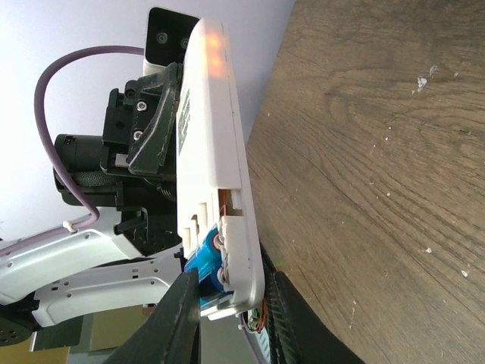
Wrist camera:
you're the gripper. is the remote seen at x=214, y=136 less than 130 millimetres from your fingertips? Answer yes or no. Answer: yes
